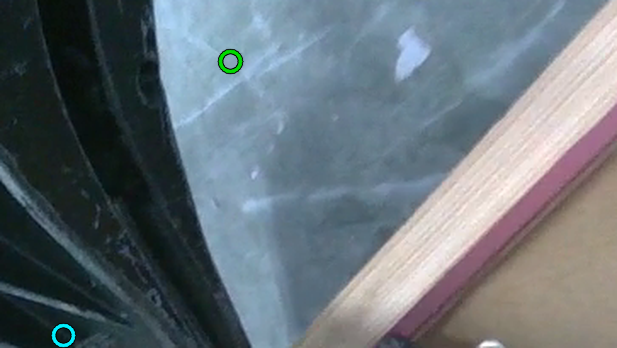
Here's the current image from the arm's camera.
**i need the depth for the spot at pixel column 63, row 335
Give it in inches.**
It's 6.6 inches away.

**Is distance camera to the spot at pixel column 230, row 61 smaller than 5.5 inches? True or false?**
False.

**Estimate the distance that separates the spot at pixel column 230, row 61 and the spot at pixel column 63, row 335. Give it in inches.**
Estimated: 4.5 inches.

